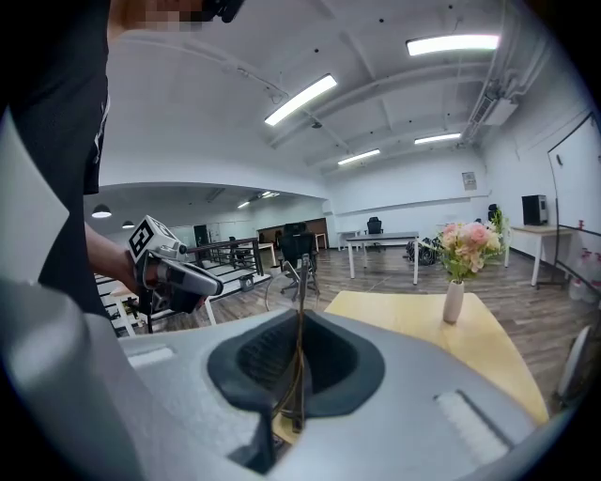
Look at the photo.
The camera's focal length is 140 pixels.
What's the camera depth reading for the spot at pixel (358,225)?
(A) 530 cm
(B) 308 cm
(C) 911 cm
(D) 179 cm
(A)
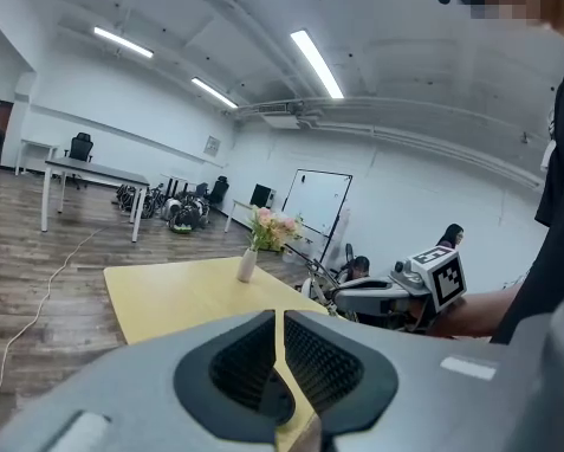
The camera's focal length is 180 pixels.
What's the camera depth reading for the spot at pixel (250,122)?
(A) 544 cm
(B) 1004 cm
(A)
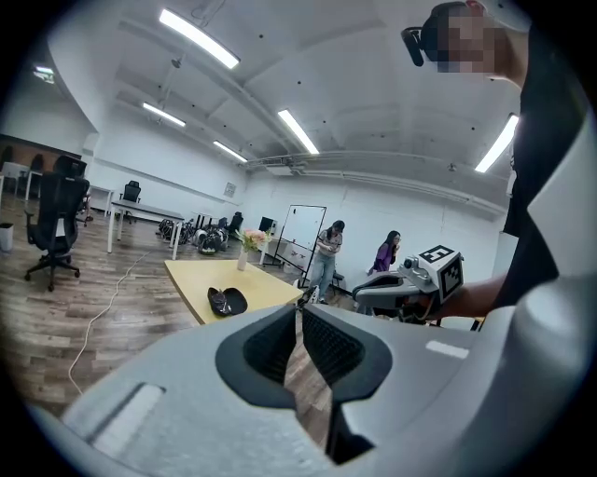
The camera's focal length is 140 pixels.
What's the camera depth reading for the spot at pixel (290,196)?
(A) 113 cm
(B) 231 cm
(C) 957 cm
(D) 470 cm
(D)
